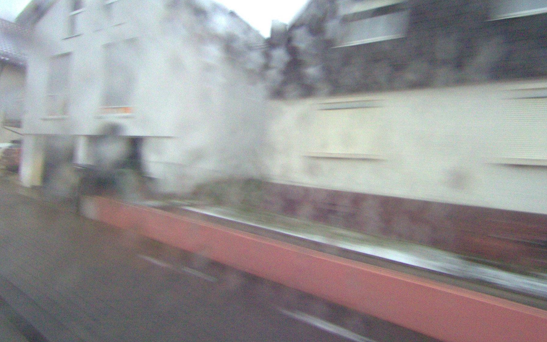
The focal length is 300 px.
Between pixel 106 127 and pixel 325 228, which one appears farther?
pixel 106 127

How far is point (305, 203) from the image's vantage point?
23.8 ft

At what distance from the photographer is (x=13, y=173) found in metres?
13.1

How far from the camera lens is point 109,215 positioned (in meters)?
5.85

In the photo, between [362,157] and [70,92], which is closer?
[362,157]

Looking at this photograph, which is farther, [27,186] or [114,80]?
[27,186]

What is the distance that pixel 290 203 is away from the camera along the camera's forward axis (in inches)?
295

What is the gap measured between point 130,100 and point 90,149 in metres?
2.62

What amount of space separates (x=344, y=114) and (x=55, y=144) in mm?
11713

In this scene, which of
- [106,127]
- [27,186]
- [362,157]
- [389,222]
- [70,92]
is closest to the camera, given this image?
[389,222]

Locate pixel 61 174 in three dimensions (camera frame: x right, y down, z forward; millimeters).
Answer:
(-8320, 155, 11763)

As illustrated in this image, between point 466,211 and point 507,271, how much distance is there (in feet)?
6.06

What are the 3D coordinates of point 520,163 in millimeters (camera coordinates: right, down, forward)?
(4188, -125, 5056)

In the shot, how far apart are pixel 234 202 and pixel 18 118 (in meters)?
11.5

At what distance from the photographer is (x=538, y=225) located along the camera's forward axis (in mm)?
4854

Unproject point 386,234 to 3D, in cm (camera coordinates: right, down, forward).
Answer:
(234, 126, 615)

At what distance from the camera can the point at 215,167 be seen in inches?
376

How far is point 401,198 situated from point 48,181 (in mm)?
13240

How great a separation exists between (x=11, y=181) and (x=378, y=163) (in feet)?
45.7

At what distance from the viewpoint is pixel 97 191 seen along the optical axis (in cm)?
662

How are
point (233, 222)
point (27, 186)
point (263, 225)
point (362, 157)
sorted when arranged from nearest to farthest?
1. point (233, 222)
2. point (263, 225)
3. point (362, 157)
4. point (27, 186)

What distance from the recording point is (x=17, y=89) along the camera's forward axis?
67.6 feet

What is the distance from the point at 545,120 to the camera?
4982mm
